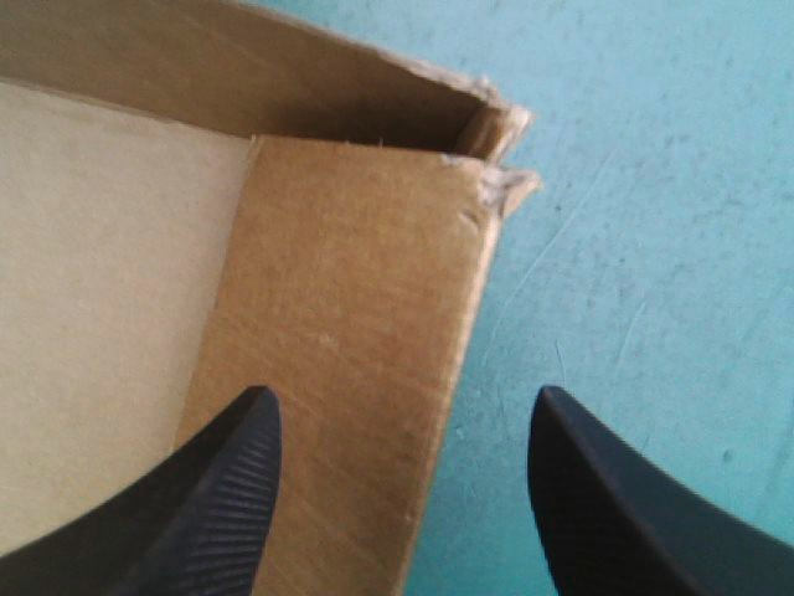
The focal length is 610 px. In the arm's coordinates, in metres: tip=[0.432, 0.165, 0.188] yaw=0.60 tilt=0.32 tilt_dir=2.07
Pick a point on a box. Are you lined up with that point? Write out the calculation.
Box: pixel (221, 124)
Spot straight below the gripper: (389, 343)
Offset right in the picture ≈ -0.059 m
Offset up in the picture ≈ 0.075 m
Picture right, in the arm's axes = (cos(yaw), sin(yaw)) = (cos(0.60), sin(0.60)) = (0.825, 0.565)
Picture up, in the arm's axes = (-sin(yaw), cos(yaw)) = (-0.565, 0.825)
Move = offset right · picture right + offset up · picture up = -0.059 · (0.825, 0.565) + 0.075 · (-0.565, 0.825) = (-0.091, 0.029) m
New position = tip + move = (0.432, 0.165) + (-0.091, 0.029) = (0.341, 0.194) m
Length of the move = √((-0.091)² + 0.029²) = 0.096 m
Lined up (within 0.02 m)? 0.096 ≥ 0.02, so no
